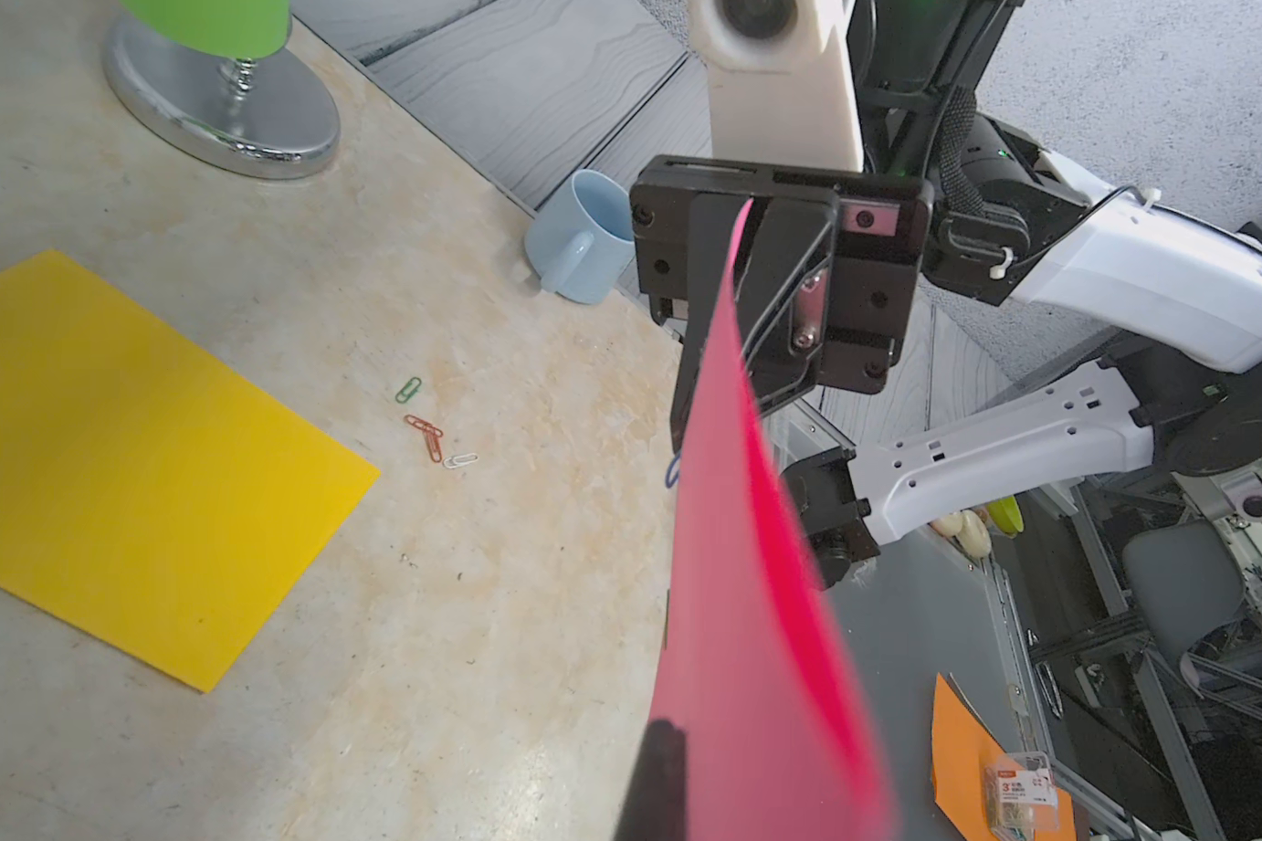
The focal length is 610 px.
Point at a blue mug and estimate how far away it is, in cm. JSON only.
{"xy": [582, 230], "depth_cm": 56.3}
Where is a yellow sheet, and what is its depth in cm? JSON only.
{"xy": [27, 427], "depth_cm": 29.5}
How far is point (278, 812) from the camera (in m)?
0.28
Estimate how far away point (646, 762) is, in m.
0.08
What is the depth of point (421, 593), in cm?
37.6
